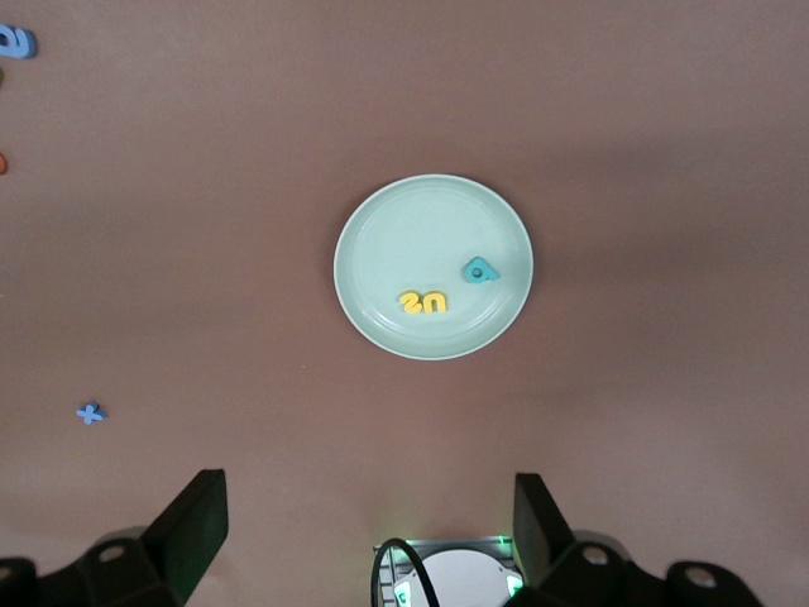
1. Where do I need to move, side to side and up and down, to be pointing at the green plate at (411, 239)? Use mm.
18 millimetres right, 87 millimetres up.
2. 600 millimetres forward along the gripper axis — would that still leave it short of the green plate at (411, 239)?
No.
